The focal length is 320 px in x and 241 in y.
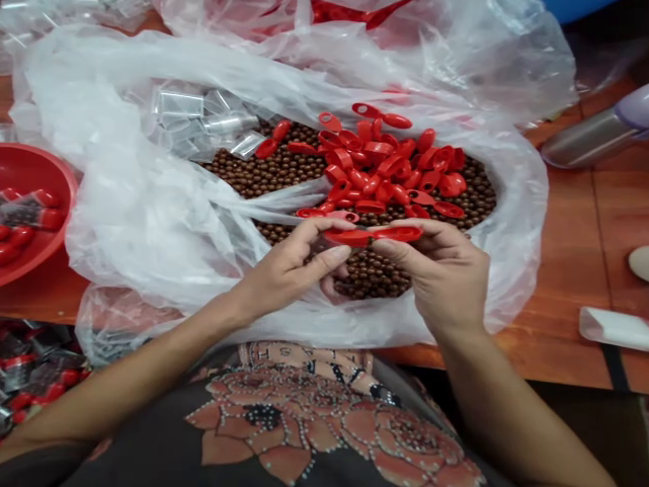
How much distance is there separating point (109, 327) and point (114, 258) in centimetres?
14.1

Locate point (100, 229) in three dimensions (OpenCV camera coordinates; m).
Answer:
(-0.216, -0.018, 0.277)

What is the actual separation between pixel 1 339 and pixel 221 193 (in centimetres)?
59.5

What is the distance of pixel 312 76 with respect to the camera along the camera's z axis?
38.6 centimetres

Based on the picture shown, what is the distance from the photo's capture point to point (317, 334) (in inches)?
13.30

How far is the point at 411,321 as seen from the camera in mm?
350

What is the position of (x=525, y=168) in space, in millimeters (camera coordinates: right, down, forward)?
(223, -113, 388)

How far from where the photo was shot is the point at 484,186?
446 mm

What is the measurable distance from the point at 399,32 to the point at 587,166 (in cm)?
37.2

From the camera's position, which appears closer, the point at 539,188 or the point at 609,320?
the point at 539,188

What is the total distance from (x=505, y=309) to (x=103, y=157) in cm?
48.0

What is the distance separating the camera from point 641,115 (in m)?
0.39

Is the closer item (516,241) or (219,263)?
(219,263)

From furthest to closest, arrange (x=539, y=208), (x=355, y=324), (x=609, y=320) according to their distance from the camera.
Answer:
(x=609, y=320) > (x=539, y=208) > (x=355, y=324)

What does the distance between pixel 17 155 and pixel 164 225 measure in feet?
0.81

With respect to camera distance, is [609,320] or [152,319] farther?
[609,320]

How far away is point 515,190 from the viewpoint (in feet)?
1.33

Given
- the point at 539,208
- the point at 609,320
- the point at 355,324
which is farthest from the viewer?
the point at 609,320

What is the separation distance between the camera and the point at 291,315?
1.150ft

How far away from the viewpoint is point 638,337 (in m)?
0.43

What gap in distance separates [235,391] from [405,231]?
200mm

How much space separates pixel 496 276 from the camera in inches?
15.57

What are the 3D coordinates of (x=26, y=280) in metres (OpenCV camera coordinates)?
(-0.422, 0.070, 0.399)
